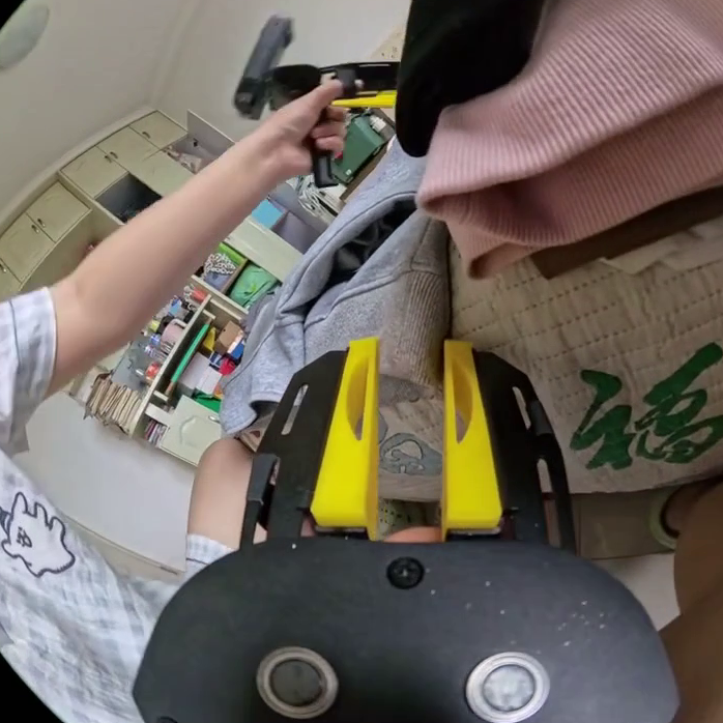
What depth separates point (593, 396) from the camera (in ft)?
0.441

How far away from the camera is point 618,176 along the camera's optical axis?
0.054 m

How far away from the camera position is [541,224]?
0.269ft

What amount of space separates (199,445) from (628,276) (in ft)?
8.324

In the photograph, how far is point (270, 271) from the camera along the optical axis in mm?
2785

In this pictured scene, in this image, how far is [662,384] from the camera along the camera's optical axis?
105mm

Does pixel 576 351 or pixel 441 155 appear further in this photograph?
pixel 576 351

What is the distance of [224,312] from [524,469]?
282.2 cm

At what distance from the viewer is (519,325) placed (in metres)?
0.144

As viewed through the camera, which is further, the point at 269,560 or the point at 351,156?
the point at 351,156

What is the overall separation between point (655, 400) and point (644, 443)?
0.044 meters

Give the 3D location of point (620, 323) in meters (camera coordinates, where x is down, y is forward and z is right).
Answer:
(-0.018, 0.107, 0.128)

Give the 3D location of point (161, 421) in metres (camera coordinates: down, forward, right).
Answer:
(0.455, 1.966, -1.549)

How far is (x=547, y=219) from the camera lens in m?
0.081

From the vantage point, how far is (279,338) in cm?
31.6

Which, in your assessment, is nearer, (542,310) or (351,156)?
(542,310)

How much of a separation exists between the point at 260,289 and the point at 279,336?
2674mm

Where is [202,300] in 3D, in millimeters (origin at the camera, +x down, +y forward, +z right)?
(-518, 2407, -1432)

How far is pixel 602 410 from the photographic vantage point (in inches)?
5.33

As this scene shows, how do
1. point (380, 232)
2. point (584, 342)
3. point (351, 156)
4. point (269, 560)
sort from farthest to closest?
1. point (351, 156)
2. point (380, 232)
3. point (584, 342)
4. point (269, 560)

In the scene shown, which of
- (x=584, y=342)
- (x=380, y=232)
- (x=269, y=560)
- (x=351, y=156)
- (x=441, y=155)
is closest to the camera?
(x=269, y=560)

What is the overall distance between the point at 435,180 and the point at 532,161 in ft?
0.101

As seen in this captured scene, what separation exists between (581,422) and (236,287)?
2932 mm
